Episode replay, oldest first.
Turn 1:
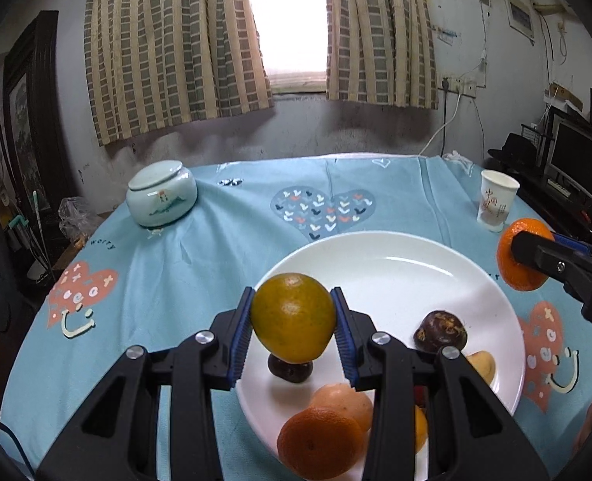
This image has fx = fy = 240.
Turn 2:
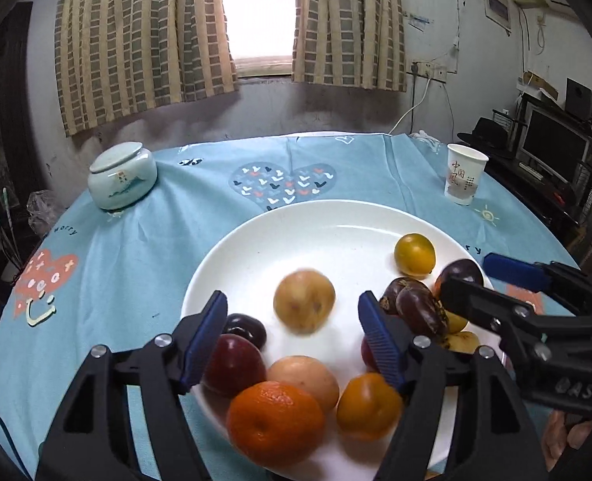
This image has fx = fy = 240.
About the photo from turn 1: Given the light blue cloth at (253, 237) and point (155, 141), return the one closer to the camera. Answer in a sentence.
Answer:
In the comparison between the light blue cloth at (253, 237) and point (155, 141), the closer to the camera is the light blue cloth at (253, 237).
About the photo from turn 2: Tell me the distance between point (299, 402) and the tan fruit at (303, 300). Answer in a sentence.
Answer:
As the crow flies, point (299, 402) to the tan fruit at (303, 300) is 2.8 in.
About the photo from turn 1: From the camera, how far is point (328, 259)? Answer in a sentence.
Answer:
In camera coordinates, point (328, 259) has a depth of 9.8 in.
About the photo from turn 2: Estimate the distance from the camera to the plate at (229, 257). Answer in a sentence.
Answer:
Along the camera's viewing axis, the plate at (229, 257) is 8.1 in out.
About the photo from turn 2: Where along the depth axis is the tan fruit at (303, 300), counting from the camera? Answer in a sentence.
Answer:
The scene depth at the tan fruit at (303, 300) is 5.9 in.
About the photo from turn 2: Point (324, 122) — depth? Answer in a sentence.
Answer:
Point (324, 122) has a depth from the camera of 36.9 in.
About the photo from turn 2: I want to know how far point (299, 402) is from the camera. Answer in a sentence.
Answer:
The distance from the camera to point (299, 402) is 3.4 in.
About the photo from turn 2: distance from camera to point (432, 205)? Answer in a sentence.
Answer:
The z-distance from the camera to point (432, 205) is 12.1 in.
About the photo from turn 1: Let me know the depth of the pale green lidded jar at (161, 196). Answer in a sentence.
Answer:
The picture puts the pale green lidded jar at (161, 196) at a depth of 13.2 in.
